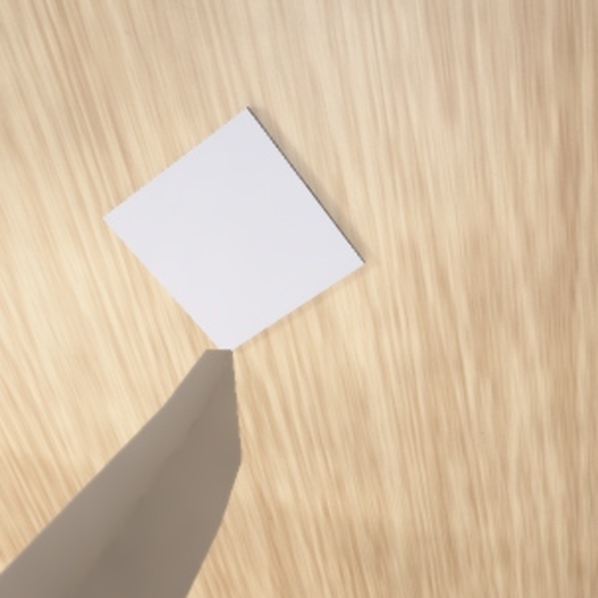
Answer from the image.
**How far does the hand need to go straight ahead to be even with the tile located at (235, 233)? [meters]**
0.125 m

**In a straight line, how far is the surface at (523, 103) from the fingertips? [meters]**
0.134 m

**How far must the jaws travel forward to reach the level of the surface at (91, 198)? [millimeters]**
129 mm

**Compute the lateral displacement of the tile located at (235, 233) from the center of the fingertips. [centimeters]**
6.1 cm to the left

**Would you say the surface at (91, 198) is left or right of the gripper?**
Left

